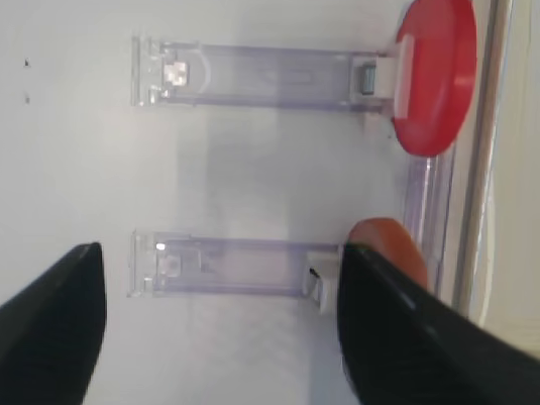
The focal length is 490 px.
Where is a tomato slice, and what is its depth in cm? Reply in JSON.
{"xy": [437, 70], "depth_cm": 22.6}
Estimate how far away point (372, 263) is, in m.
0.10
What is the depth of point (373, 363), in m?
0.10
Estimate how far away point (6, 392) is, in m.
0.07
